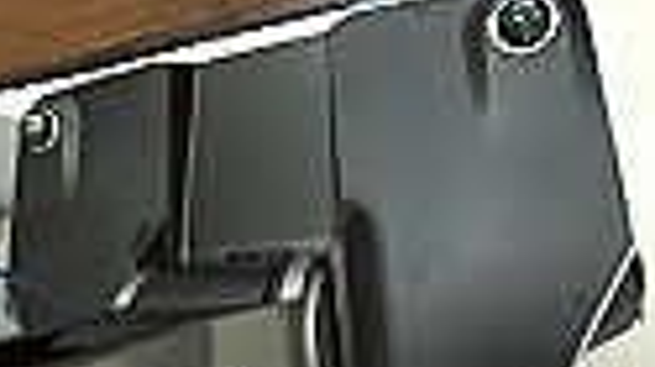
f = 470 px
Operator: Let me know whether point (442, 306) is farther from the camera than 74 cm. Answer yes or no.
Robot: No
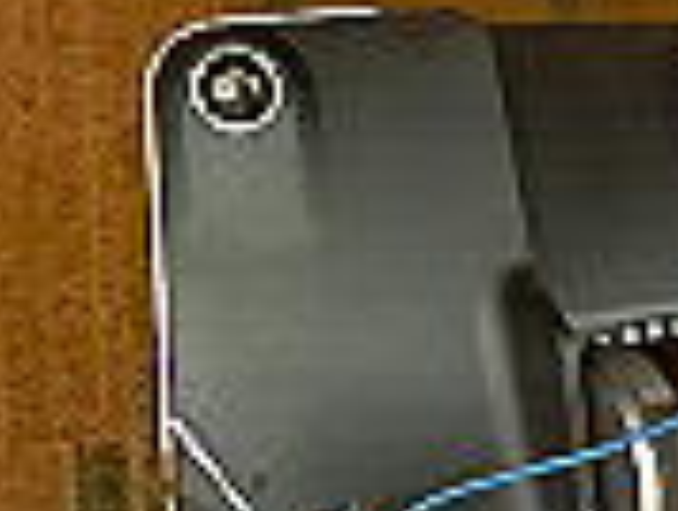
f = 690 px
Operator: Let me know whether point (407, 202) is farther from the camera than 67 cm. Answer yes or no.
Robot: No
